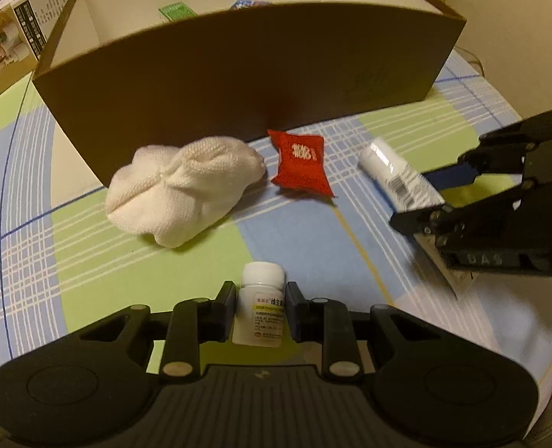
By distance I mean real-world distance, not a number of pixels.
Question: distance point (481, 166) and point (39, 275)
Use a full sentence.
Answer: The actual distance between point (481, 166) and point (39, 275) is close to 34.2 cm.

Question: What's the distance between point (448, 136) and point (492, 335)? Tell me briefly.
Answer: The Euclidean distance from point (448, 136) to point (492, 335) measures 20.2 cm.

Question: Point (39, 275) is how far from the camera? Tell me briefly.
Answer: Point (39, 275) has a depth from the camera of 16.6 cm.

